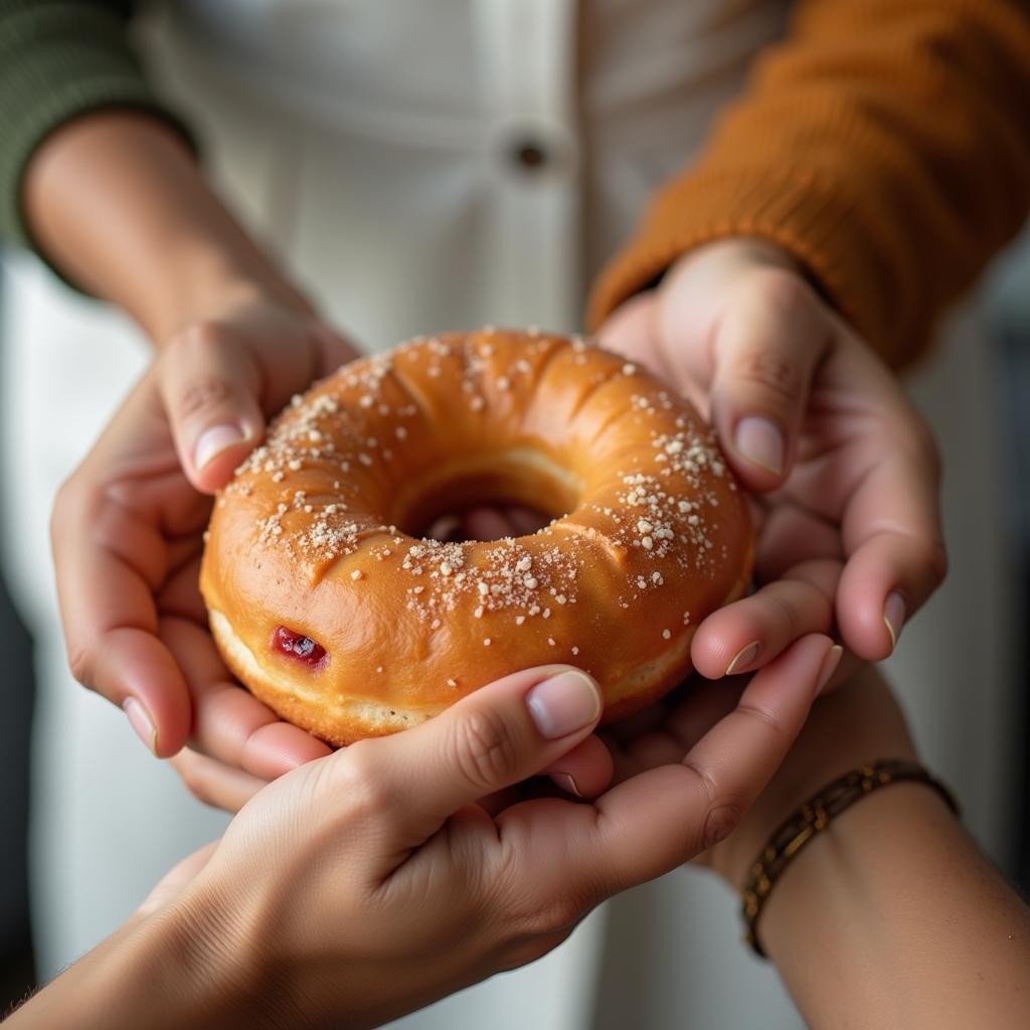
**Which is closer to where the photo was taken from, the gold bracelet @ 817,824 or the point at 75,334?**
The gold bracelet @ 817,824

**I need the actual distance from the donut @ 472,604 to the gold bracelet @ 817,824, not the on-screen one.**
~101 millimetres

**Find the difference in distance from the camera, the point at 63,431 versus the point at 447,604.**
~181 millimetres

**Calculate the distance from the point at 620,853 to the point at 75,334.**
~285 millimetres

**Could you estimate how far the donut @ 472,604 is from the camera?**
~332 millimetres

